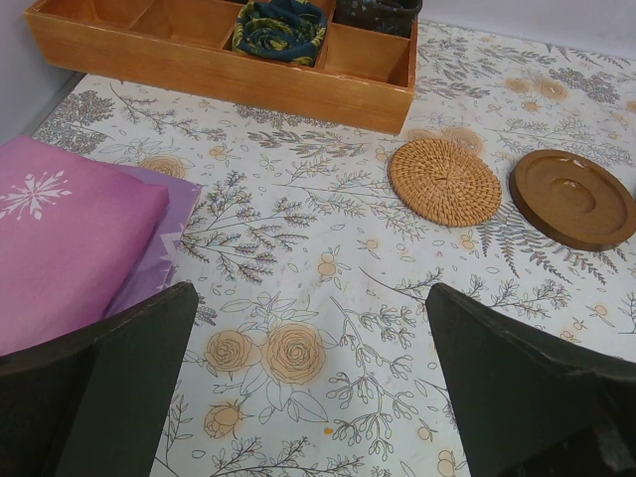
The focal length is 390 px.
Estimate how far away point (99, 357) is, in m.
0.086
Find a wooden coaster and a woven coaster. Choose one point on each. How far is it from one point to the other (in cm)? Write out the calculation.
Wooden coaster: pixel (566, 194), depth ≈ 34.3 cm
Woven coaster: pixel (442, 181), depth ≈ 33.2 cm
Offset in the image plane ≈ 11.6 cm
Depth offset = 34.3 − 33.2 = 1.1 cm
Straight-line distance = √(offset in the image plane² + depth offset²) = √(11.6² + 1.1²) = 11.7 cm
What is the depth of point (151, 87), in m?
0.367
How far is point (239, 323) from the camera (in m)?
0.247
